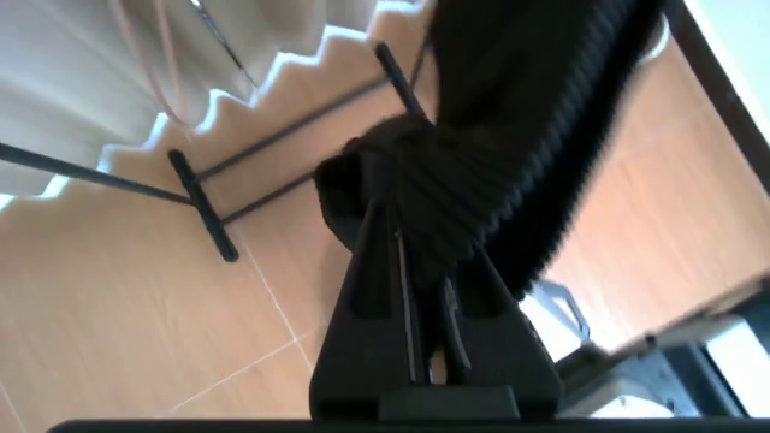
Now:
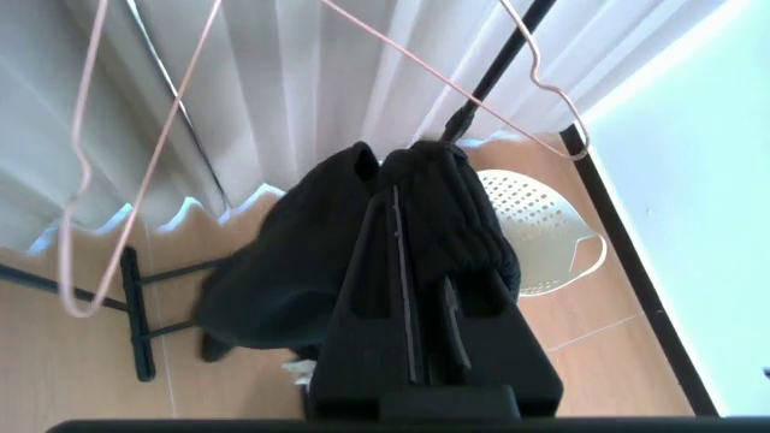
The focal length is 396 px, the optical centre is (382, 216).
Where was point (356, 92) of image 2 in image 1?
out of view
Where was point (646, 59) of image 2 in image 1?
out of view
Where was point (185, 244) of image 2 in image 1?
[225, 135]
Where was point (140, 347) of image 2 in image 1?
[216, 234]
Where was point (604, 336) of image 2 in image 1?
[667, 138]
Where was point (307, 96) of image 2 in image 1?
out of view
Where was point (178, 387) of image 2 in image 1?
[261, 263]
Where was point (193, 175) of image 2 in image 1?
[208, 53]
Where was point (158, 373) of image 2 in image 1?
[240, 253]
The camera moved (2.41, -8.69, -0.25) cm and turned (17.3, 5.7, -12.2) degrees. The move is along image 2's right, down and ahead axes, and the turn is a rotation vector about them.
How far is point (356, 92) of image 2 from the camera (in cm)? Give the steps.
Match in image 1: out of view, so can't triangulate
Depth ≈ 95.4 cm
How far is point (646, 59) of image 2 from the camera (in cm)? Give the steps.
Match in image 1: out of view, so can't triangulate
Depth ≈ 129.7 cm
